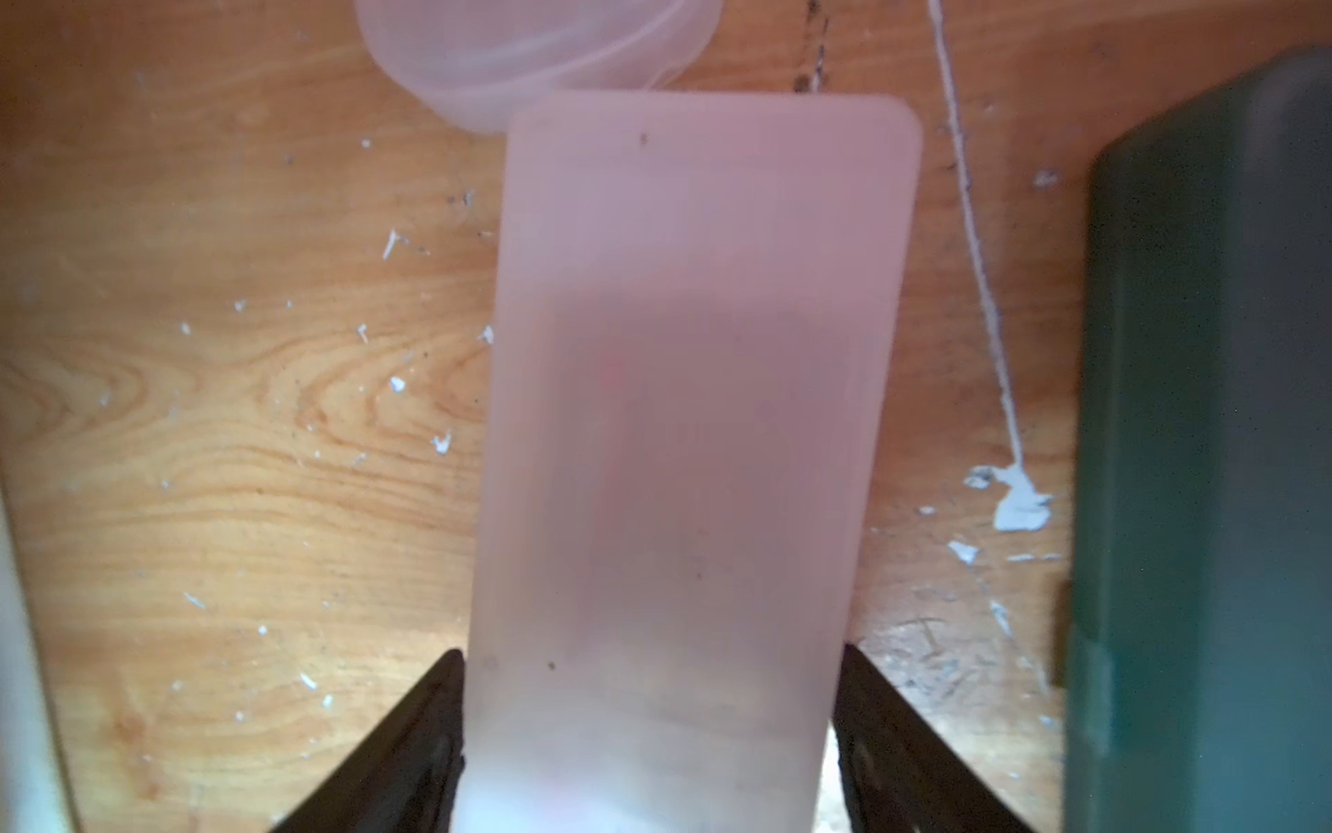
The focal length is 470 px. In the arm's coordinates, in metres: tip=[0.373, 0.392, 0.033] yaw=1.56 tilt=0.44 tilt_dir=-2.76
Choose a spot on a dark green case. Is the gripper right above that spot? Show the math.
Dark green case: at (1200, 640)
Spot straight below the gripper: (665, 638)
Error right in the picture ≈ 0.084 m
Error up in the picture ≈ 0.021 m
Picture right, in the arm's axes = (cos(yaw), sin(yaw)) = (cos(1.56), sin(1.56)) = (0.011, 1.000)
Picture up, in the arm's axes = (-sin(yaw), cos(yaw)) = (-1.000, 0.011)
Move = error right × picture right + error up × picture up = 0.084 × (0.011, 1.000) + 0.021 × (-1.000, 0.011) = (-0.020, 0.084) m
Target = tip + move = (0.373, 0.392) + (-0.020, 0.084) = (0.353, 0.476) m
Length of the move = √((-0.020)² + 0.084²) = 0.086 m
Lined up (within 0.02 m)? 0.086 ≥ 0.02, so no
